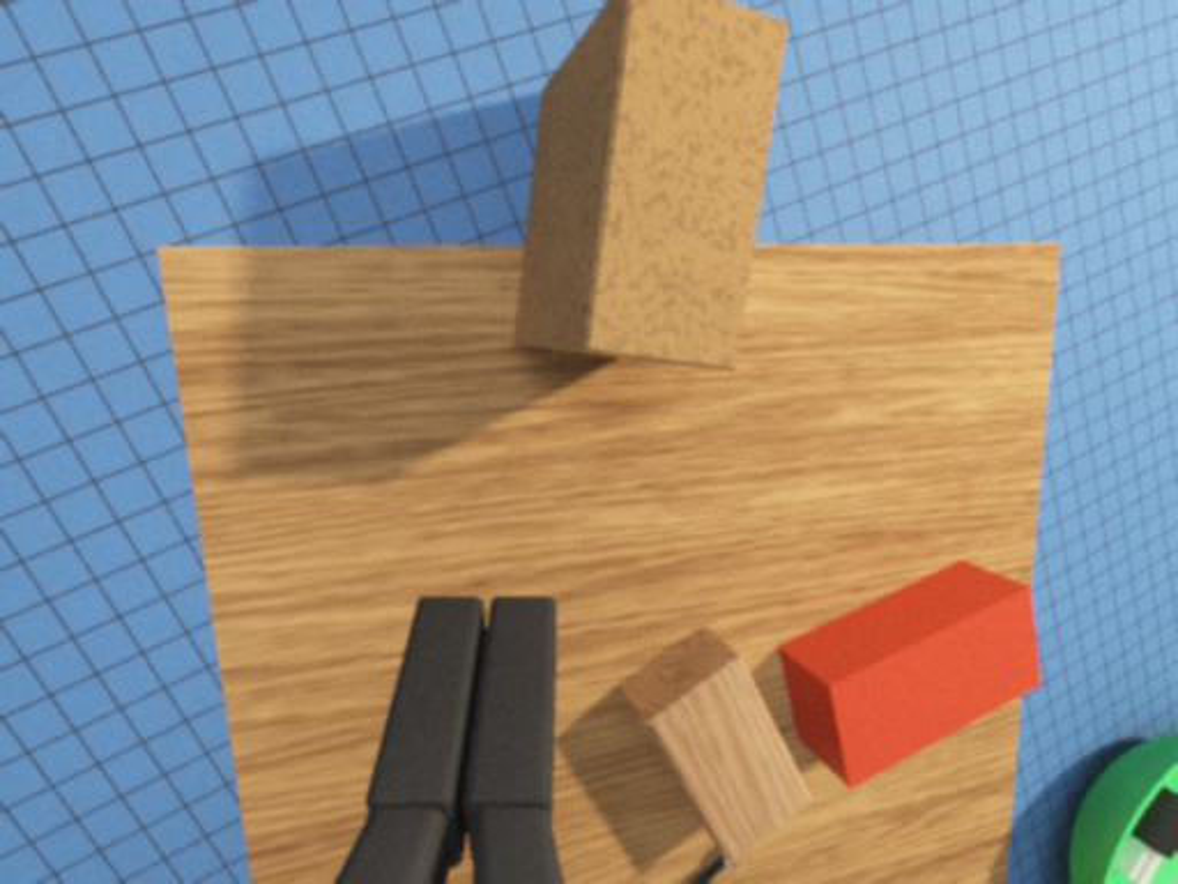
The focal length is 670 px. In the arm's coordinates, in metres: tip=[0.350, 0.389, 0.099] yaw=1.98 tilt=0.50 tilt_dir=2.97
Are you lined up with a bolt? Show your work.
Bolt: pixel (714, 871)
Where the gripper would land: (428, 478)
Gap right in the image ~ 0.087 m
Gap up in the image ~ -0.134 m
Image right, in the arm's axes = (cos(yaw), sin(yaw)) = (cos(1.98), sin(1.98)) = (-0.398, 0.917)
Image up, in the arm's axes = (-sin(yaw), cos(yaw)) = (-0.917, -0.398)
Move = gap right * image right + gap up * image up = 0.087 * (-0.398, 0.917) + (-0.134) * (-0.917, -0.398) = (0.088, 0.133) m
New position = tip + move = (0.350, 0.389) + (0.088, 0.133) = (0.438, 0.522) m
Distance to move = sqrt(0.088**2 + 0.133**2) = 0.159 m
Lined up (within 0.02 m)? 0.159 >= 0.02, so no
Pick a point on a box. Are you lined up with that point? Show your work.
Box: pixel (652, 183)
Where the gripper would land: (428, 478)
Gap right in the image ~ 0.034 m
Gap up in the image ~ 0.064 m
Image right, in the arm's axes = (cos(yaw), sin(yaw)) = (cos(1.98), sin(1.98)) = (-0.398, 0.917)
Image up, in the arm's axes = (-sin(yaw), cos(yaw)) = (-0.917, -0.398)
Move = gap right * image right + gap up * image up = 0.034 * (-0.398, 0.917) + 0.064 * (-0.917, -0.398) = (-0.072, 0.006) m
New position = tip + move = (0.350, 0.389) + (-0.072, 0.006) = (0.278, 0.395) m
Distance to move = sqrt((-0.072)**2 + 0.006**2) = 0.072 m
Lined up (within 0.02 m)? 0.072 >= 0.02, so no
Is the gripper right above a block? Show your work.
Block: pixel (718, 742)
Where the gripper would land: (428, 478)
Gap right in the image ~ 0.076 m
Gap up in the image ~ -0.074 m
Image right, in the arm's axes = (cos(yaw), sin(yaw)) = (cos(1.98), sin(1.98)) = (-0.398, 0.917)
Image up, in the arm's axes = (-sin(yaw), cos(yaw)) = (-0.917, -0.398)
Move = gap right * image right + gap up * image up = 0.076 * (-0.398, 0.917) + (-0.074) * (-0.917, -0.398) = (0.038, 0.099) m
New position = tip + move = (0.350, 0.389) + (0.038, 0.099) = (0.388, 0.488) m
Distance to move = sqrt(0.038**2 + 0.099**2) = 0.106 m
Lined up (within 0.02 m)? 0.106 >= 0.02, so no
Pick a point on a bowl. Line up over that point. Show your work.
Bowl: pixel (1121, 811)
Where the gripper would land: (428, 478)
Gap right in the image ~ 0.241 m
Gap up in the image ~ -0.132 m
Image right, in the arm's axes = (cos(yaw), sin(yaw)) = (cos(1.98), sin(1.98)) = (-0.398, 0.917)
Image up, in the arm's axes = (-sin(yaw), cos(yaw)) = (-0.917, -0.398)
Move = gap right * image right + gap up * image up = 0.241 * (-0.398, 0.917) + (-0.132) * (-0.917, -0.398) = (0.025, 0.274) m
New position = tip + move = (0.350, 0.389) + (0.025, 0.274) = (0.375, 0.663) m
Distance to move = sqrt(0.025**2 + 0.274**2) = 0.275 m
Already lined up (within 0.02 m)? 0.275 >= 0.02, so no
